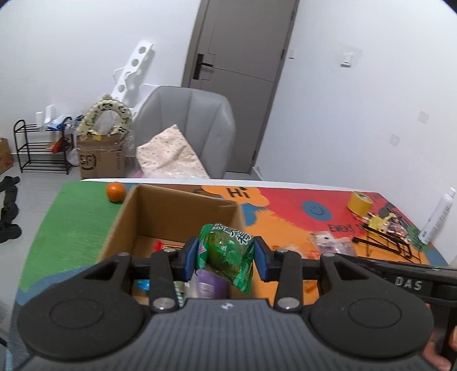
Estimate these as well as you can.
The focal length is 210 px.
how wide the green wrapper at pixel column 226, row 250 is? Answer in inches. ~1.5 inches
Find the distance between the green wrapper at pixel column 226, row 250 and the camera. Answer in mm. ~130 millimeters
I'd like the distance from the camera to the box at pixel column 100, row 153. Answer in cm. ~144.0 centimeters
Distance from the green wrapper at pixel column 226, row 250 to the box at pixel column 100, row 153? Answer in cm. ~166.9 centimeters
